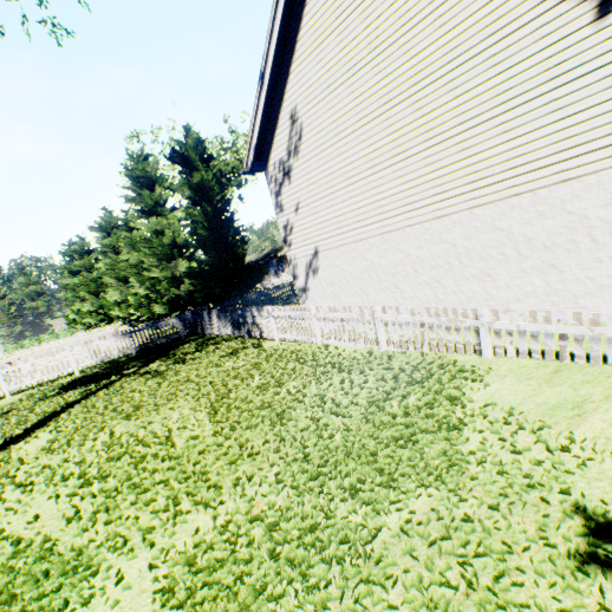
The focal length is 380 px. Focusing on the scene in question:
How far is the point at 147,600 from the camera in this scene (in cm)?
315

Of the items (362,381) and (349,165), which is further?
(349,165)

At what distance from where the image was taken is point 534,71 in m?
6.59

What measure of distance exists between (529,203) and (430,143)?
2548 mm

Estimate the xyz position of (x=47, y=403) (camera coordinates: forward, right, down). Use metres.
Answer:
(12.85, -8.61, 3.29)

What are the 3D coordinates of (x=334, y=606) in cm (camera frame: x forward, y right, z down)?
(266, 22, 223)

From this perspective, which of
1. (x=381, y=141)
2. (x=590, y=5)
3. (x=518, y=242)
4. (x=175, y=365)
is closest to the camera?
(x=590, y=5)

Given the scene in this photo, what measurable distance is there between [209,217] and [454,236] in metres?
18.2

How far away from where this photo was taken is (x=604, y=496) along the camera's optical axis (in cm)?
308

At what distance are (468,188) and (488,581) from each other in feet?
24.1

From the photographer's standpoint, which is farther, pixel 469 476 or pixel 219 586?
pixel 469 476

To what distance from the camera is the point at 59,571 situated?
3.76m

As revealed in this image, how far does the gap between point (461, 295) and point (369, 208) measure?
3400mm

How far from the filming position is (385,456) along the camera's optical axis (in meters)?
4.27

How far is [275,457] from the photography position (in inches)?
196

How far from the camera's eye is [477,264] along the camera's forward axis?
8.24 metres

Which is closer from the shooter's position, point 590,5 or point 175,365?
point 590,5

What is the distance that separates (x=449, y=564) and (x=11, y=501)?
651 cm

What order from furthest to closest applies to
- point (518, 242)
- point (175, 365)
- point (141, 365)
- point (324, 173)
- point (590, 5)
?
point (141, 365), point (175, 365), point (324, 173), point (518, 242), point (590, 5)

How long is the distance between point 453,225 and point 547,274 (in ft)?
7.33

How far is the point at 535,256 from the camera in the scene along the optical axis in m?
7.28

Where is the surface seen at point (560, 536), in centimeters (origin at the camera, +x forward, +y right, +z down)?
(279, 201, 182)

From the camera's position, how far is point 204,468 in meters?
5.23
